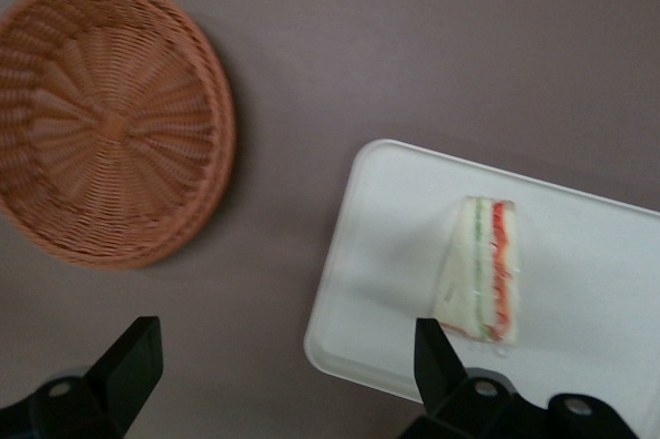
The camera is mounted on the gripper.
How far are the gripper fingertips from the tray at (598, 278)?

39.9 centimeters

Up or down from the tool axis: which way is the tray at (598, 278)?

down

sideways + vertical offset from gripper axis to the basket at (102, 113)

left: 22.8 centimeters and up: 7.9 centimeters

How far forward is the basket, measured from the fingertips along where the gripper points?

32.4 centimeters

